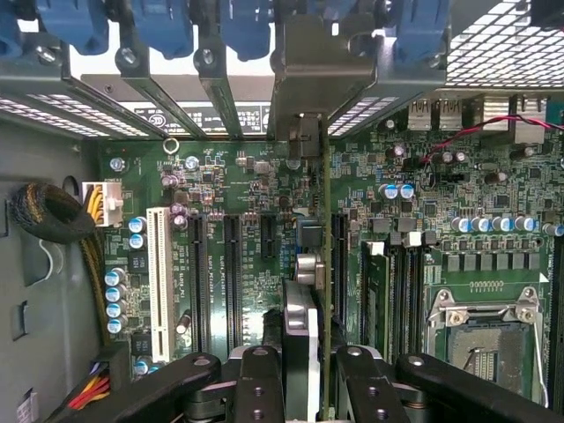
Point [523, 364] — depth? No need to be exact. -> Around 218 millimetres.
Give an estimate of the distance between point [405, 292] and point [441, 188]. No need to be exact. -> Around 66 millimetres.
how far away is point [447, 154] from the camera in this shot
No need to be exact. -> Around 194 millimetres.
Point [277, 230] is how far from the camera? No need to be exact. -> Around 204 millimetres.
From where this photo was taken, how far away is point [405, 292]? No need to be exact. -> Around 209 millimetres.
